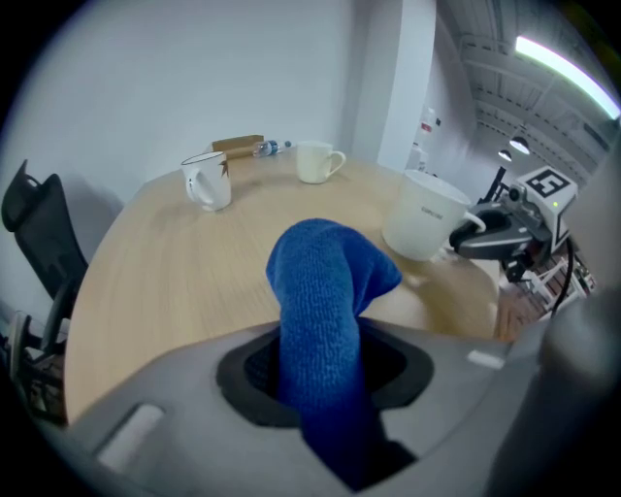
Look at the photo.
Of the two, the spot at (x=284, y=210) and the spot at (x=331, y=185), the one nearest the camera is the spot at (x=284, y=210).
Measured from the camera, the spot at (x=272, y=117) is 58.5 cm away.
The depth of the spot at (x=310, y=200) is 27.7 cm.
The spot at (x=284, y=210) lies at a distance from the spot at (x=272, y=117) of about 70.3 cm.
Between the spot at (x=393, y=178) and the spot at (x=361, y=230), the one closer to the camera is the spot at (x=361, y=230).
